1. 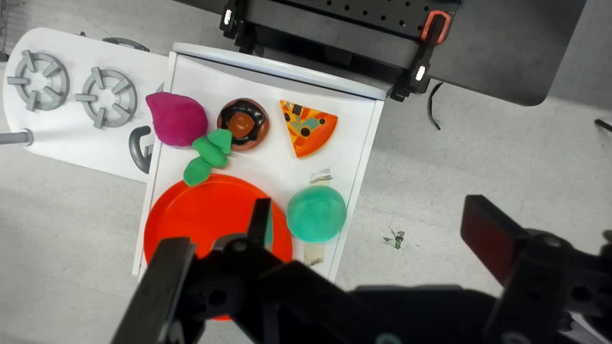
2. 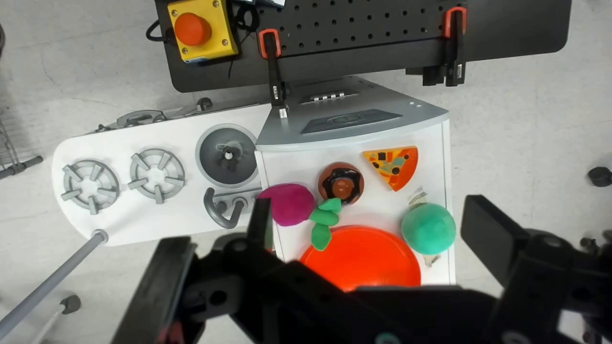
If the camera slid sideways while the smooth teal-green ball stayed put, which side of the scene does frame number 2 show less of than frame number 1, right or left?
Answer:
Right
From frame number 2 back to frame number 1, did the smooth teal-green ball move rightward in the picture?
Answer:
No
